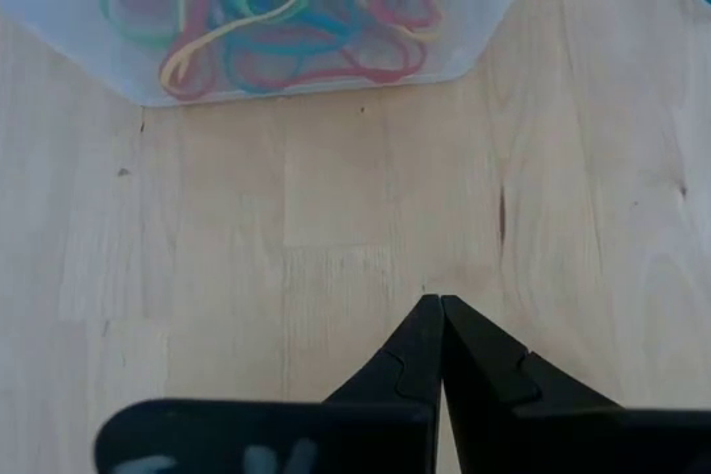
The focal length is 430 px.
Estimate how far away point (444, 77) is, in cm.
20.4
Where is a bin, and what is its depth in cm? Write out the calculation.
Location: (474, 38)
Endpoints: (61, 53), (481, 53)
Apparent size = 481 - 61 = 420 px
Real size ~ 16.8 cm
Distance from the camera = focal length * real size / apparent size = 430 * 16.8 / 420 = 17.2 cm
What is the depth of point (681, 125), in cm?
20.5
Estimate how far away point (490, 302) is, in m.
0.181
